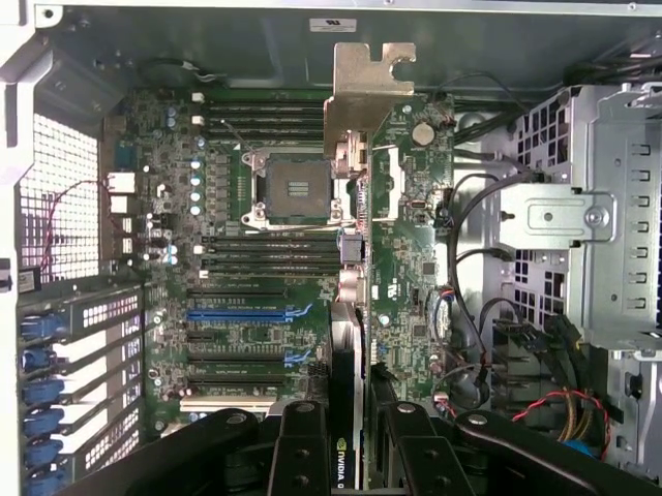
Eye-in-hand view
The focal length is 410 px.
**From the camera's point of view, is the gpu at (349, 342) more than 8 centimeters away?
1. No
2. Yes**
2.

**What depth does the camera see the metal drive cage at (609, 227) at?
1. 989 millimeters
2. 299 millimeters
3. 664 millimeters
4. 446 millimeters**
2.

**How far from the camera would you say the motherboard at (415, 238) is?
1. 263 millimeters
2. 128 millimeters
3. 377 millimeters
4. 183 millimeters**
3.

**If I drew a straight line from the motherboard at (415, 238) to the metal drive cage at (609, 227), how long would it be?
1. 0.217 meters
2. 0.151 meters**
2.

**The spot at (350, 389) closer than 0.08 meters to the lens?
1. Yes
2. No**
2.

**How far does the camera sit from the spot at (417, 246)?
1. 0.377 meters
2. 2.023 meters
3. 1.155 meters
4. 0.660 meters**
1.

